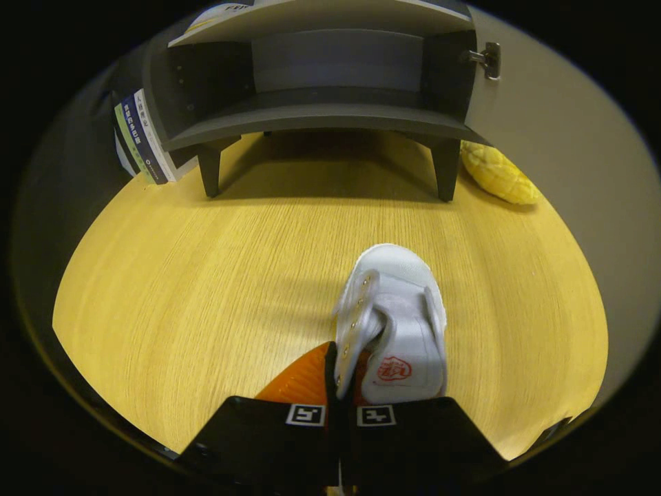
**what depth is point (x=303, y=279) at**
~20.8 cm

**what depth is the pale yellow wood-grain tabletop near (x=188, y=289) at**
~20.4 cm

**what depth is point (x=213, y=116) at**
~23.4 cm

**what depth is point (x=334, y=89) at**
~28.4 cm

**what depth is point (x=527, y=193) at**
~23.2 cm

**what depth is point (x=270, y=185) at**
~30.3 cm

